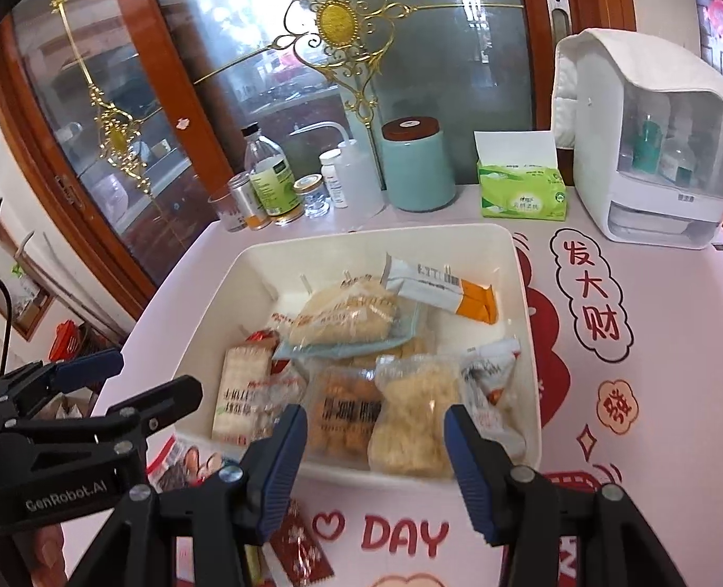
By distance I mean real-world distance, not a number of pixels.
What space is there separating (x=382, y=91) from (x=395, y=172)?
16.1 centimetres

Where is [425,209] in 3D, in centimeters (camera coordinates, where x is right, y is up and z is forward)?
(9.8, 13.2, 48.4)

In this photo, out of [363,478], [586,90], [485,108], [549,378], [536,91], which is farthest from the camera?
[485,108]

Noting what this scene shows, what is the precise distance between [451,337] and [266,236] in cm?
40.2

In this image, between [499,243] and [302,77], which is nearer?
[499,243]

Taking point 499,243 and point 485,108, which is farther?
point 485,108

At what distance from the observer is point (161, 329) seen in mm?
477

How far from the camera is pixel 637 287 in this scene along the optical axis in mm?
290

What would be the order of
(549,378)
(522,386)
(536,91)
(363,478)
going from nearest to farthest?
(363,478)
(522,386)
(549,378)
(536,91)

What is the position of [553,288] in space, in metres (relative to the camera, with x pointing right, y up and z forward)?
(0.222, 0.011, 0.327)

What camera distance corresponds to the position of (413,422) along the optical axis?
7.65 inches

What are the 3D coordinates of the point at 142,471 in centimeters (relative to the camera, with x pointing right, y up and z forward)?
(-7.2, -5.4, 7.3)

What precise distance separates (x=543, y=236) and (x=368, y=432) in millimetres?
348

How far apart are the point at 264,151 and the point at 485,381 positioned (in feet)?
1.61

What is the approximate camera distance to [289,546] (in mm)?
199

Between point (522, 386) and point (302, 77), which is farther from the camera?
point (302, 77)

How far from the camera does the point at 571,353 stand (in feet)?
0.88

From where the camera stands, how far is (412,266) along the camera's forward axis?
317 millimetres

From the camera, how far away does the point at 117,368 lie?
6.56 inches

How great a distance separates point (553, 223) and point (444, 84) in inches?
11.09

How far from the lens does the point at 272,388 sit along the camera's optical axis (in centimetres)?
28.6

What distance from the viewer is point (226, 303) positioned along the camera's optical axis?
1.138 ft

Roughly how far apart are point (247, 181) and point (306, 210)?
124 mm
